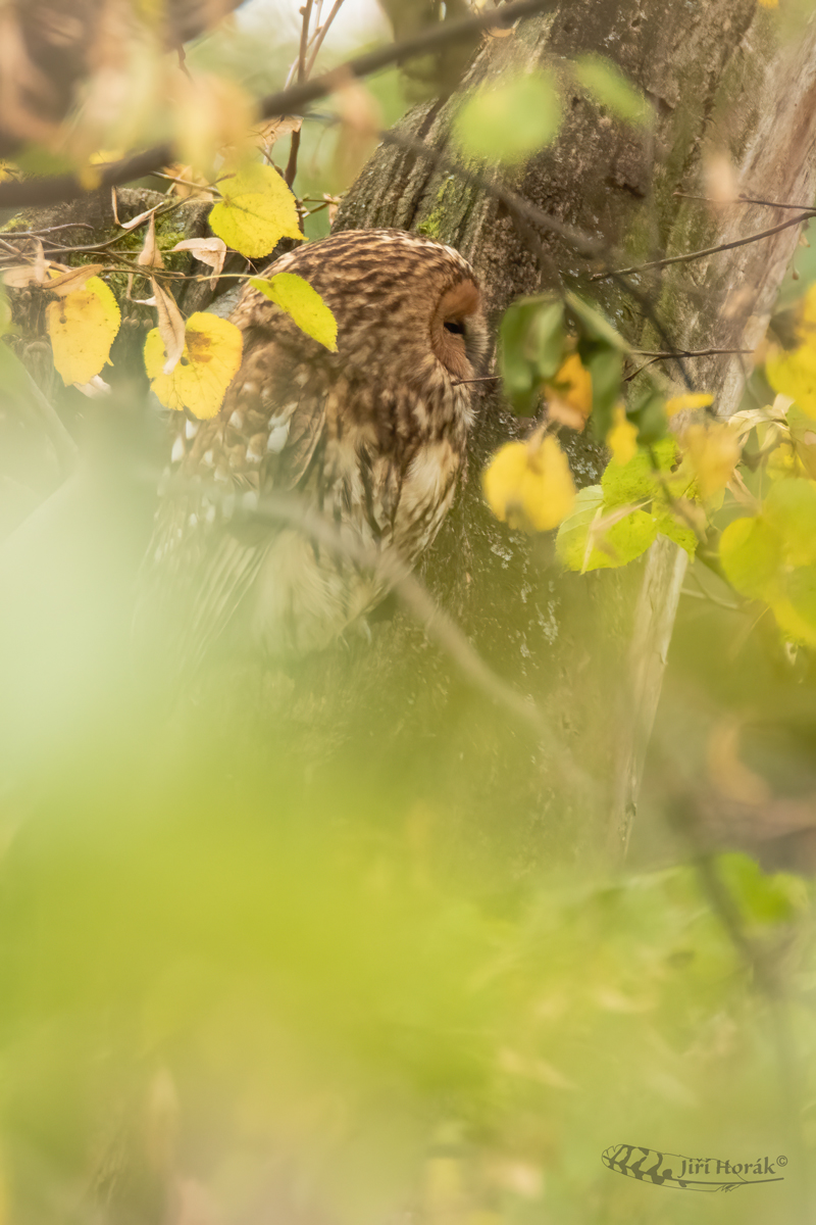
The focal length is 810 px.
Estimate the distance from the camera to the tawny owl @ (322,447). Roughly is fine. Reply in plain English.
Around 443mm.
